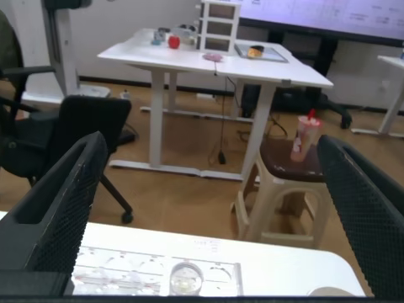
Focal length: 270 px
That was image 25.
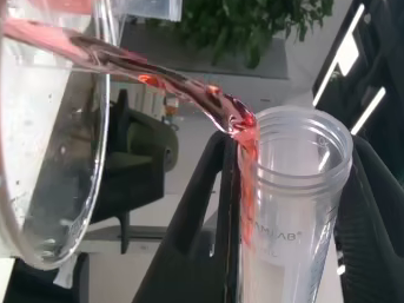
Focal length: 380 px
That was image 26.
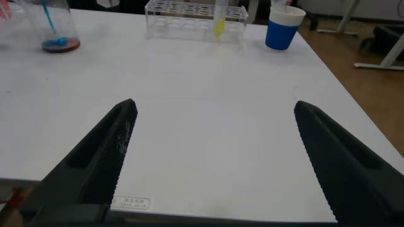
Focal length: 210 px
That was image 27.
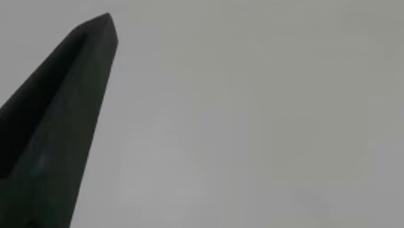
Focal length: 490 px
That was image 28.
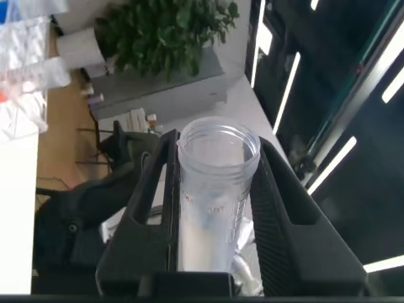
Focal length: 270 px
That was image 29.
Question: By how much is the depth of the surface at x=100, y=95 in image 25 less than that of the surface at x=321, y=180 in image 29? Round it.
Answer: 3.0 meters

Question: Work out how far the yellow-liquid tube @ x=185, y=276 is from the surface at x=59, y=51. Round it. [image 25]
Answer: 1.9 meters

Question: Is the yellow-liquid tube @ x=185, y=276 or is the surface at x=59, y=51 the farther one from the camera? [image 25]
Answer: the surface at x=59, y=51

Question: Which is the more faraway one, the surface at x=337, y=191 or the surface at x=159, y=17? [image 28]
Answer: the surface at x=159, y=17

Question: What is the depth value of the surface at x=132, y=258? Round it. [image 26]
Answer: 3.1 meters

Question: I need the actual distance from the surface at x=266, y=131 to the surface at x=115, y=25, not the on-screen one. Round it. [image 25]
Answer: 1.9 meters

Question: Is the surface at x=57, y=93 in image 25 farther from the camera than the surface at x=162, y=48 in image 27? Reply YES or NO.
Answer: YES

